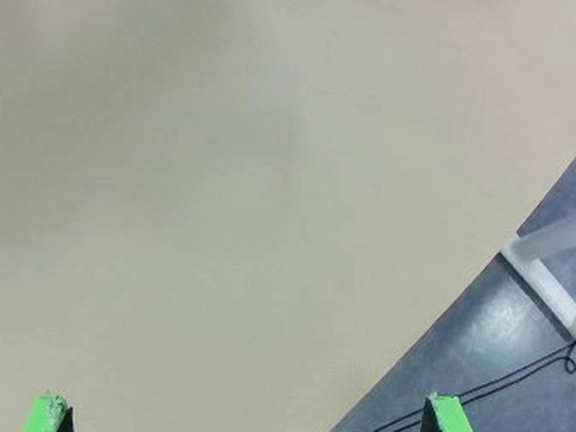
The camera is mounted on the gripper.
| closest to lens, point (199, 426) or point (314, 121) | point (199, 426) |
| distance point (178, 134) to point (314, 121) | 91 mm |
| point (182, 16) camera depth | 421 mm |
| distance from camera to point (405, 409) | 1246 mm |
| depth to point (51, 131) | 386 mm |
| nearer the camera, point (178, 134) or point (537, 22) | point (178, 134) |
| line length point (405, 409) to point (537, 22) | 962 mm |
